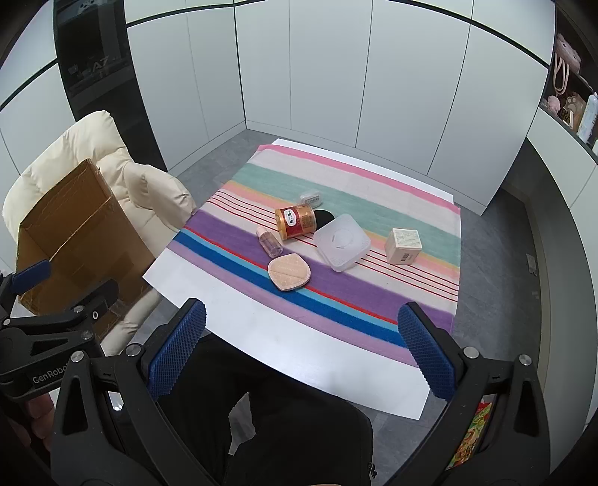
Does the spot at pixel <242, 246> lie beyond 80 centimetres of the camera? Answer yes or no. no
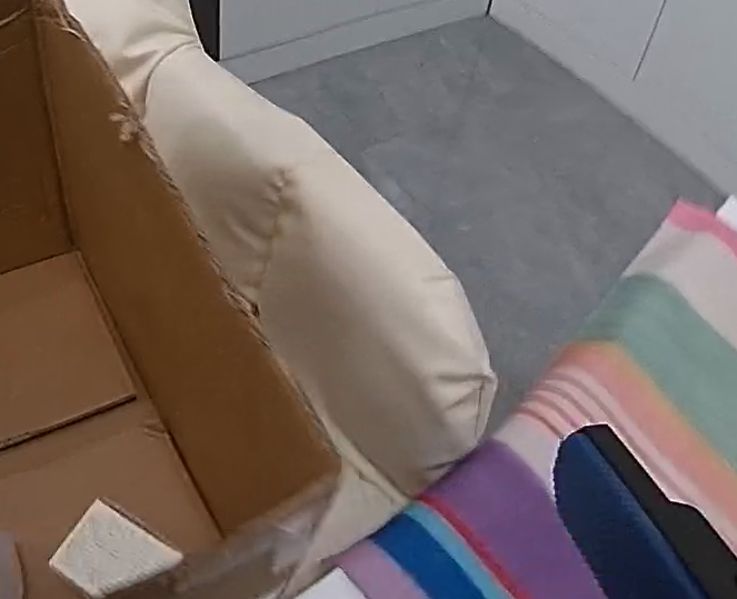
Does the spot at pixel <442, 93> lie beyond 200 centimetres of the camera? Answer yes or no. no
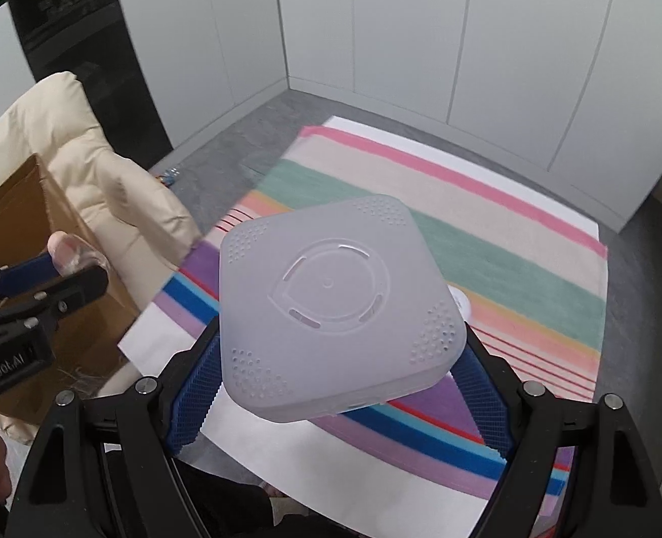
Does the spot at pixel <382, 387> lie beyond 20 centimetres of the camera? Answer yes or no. no
